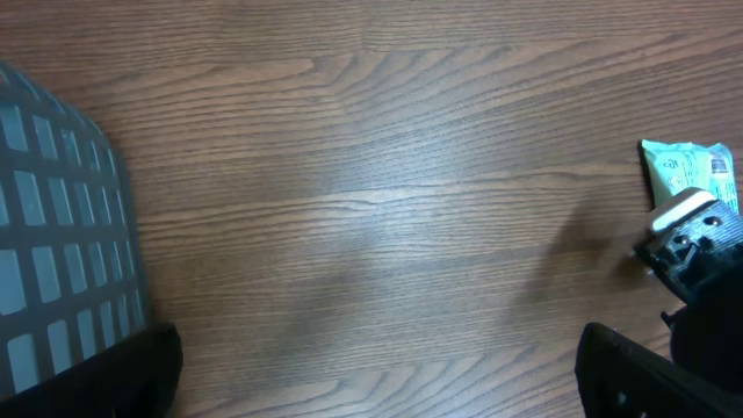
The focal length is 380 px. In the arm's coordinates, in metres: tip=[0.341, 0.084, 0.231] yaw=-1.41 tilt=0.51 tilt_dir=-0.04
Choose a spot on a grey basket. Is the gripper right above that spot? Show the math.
Grey basket: pixel (73, 282)
Where the gripper would land: (341, 261)
Gap right in the picture: about -0.146 m
Gap up in the picture: about -0.002 m
Picture right, in the arm's axes = (cos(yaw), sin(yaw)) = (cos(-1.41), sin(-1.41)) = (0.160, -0.987)
Picture up, in the arm's axes = (-sin(yaw), cos(yaw)) = (0.987, 0.160)
Move = gap right * picture right + gap up * picture up = -0.146 * (0.160, -0.987) + (-0.002) * (0.987, 0.160) = (-0.025, 0.144) m
Target = tip + move = (0.341, 0.084) + (-0.025, 0.144) = (0.316, 0.228) m
Length of the move = sqrt((-0.025)^2 + 0.144^2) = 0.146 m
Lined up (within 0.02 m)? 0.146 >= 0.02, so no
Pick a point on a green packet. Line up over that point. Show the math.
Green packet: pixel (687, 164)
Where the gripper would land: (341, 261)
Gap right in the picture: about 0.333 m
Gap up in the picture: about 0.093 m
Picture right, in the arm's axes = (cos(yaw), sin(yaw)) = (cos(-1.41), sin(-1.41)) = (0.160, -0.987)
Picture up, in the arm's axes = (-sin(yaw), cos(yaw)) = (0.987, 0.160)
Move = gap right * picture right + gap up * picture up = 0.333 * (0.160, -0.987) + 0.093 * (0.987, 0.160) = (0.145, -0.314) m
Target = tip + move = (0.341, 0.084) + (0.145, -0.314) = (0.486, -0.230) m
Length of the move = sqrt(0.145^2 + (-0.314)^2) = 0.346 m
Lined up already (within 0.02 m)? 0.346 >= 0.02, so no
